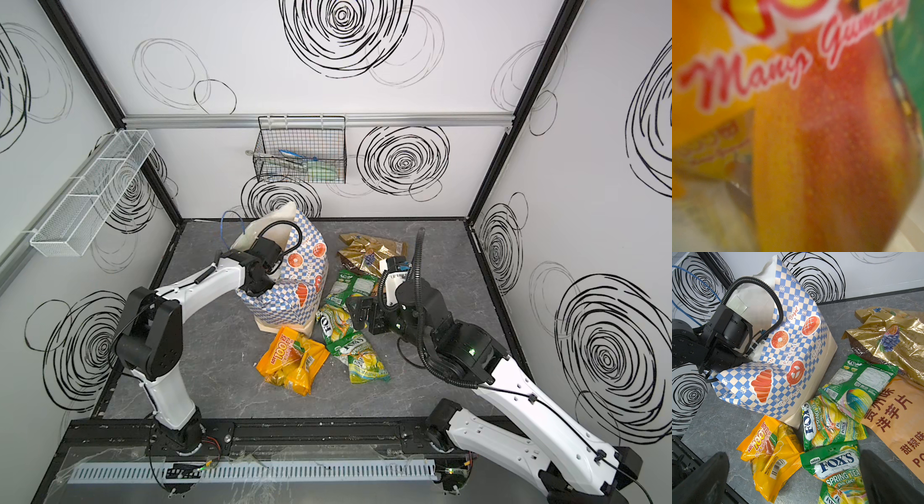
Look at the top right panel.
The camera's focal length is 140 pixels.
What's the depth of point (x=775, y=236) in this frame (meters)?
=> 0.124 m
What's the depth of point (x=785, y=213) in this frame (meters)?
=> 0.125 m
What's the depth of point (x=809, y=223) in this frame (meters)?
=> 0.128 m
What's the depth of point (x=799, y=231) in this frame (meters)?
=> 0.066 m
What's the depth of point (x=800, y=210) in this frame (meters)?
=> 0.127 m
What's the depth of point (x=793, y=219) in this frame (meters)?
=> 0.074 m
